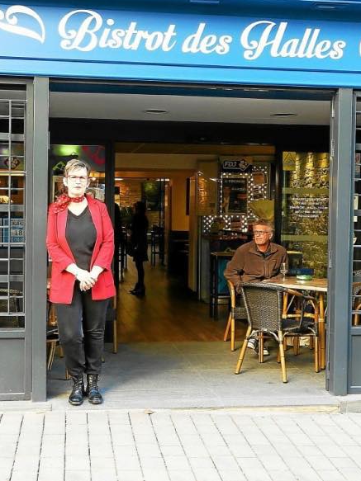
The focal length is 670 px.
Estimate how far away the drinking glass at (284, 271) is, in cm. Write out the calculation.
Edge pixels: (285, 260), (282, 280)
Physical span: about 22.2 cm
Apparent span = sqrt((285 - 282)^2 + (280 - 260)^2) = 20 px
Distance from the camera = focal length * physical span / apparent span = 670 * 22.2 / 20 = 743.7 cm
